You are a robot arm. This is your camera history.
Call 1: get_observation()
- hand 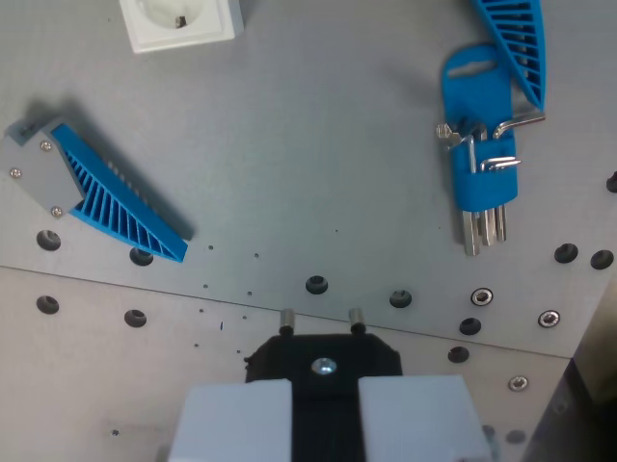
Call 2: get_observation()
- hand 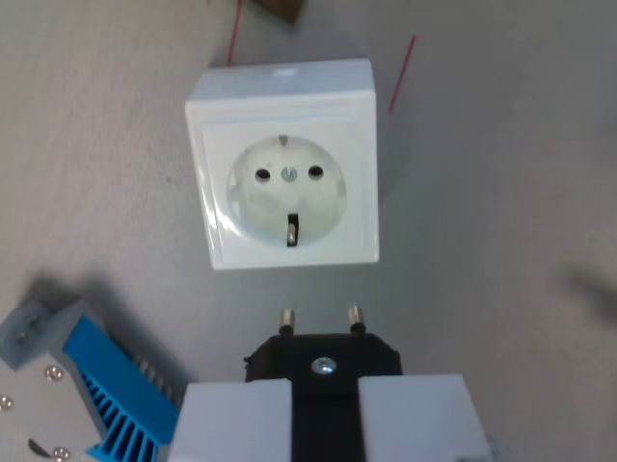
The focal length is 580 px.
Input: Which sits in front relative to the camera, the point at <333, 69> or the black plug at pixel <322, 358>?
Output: the black plug at pixel <322, 358>
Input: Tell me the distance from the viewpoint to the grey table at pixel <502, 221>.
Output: 0.25 m
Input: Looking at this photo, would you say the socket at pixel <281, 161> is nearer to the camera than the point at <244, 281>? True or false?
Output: true
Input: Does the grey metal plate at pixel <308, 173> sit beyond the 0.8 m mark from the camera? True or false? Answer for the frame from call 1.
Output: false
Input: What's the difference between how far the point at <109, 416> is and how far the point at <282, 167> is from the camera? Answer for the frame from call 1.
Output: 0.11 m
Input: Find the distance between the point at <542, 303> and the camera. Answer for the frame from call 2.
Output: 0.27 m
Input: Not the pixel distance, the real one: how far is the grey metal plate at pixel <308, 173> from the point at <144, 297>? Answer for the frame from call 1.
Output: 0.17 m
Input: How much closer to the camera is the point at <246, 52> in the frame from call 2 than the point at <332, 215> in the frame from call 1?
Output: 0.23 m
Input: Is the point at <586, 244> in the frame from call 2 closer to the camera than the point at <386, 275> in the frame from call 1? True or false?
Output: true
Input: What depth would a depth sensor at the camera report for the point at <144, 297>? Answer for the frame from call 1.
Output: 0.48 m
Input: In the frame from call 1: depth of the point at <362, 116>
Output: 0.41 m
